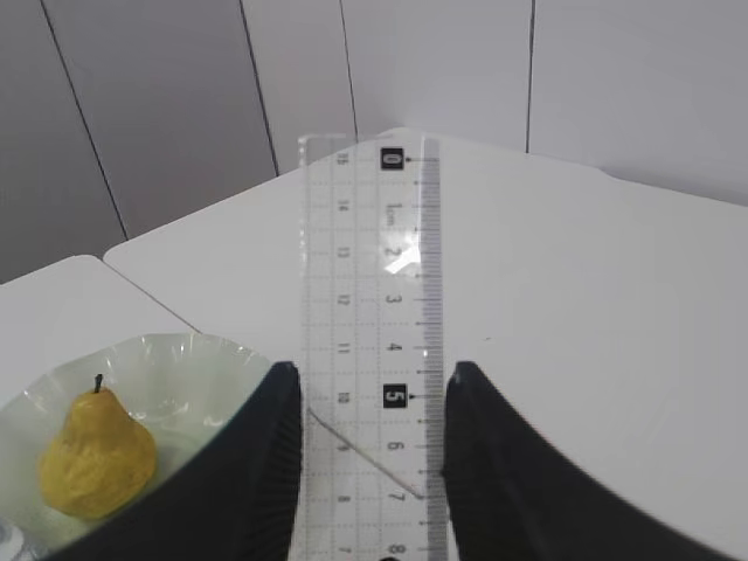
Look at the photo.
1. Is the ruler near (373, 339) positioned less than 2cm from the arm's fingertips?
yes
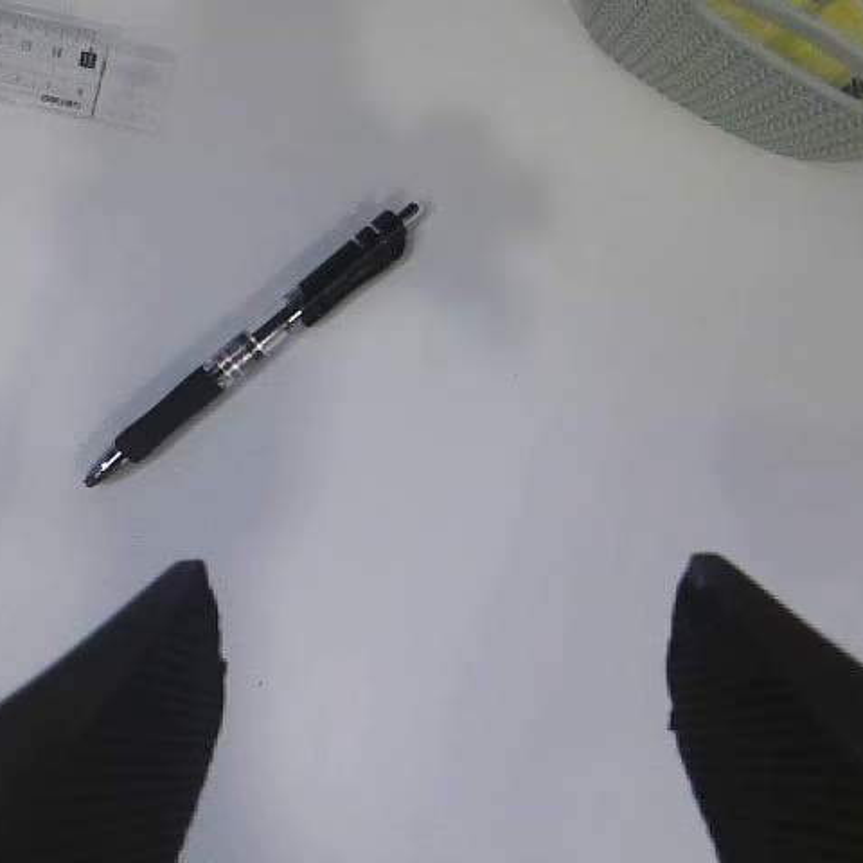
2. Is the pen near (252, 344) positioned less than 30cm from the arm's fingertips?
yes
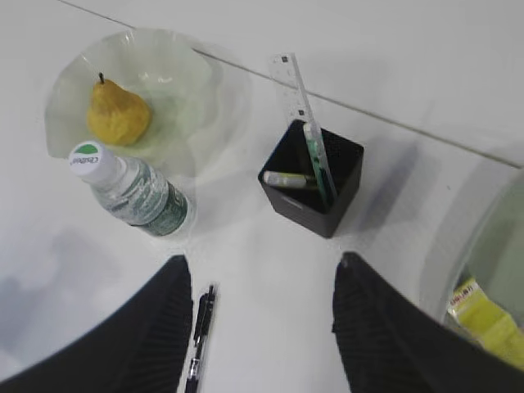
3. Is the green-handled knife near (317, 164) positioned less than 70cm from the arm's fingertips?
yes
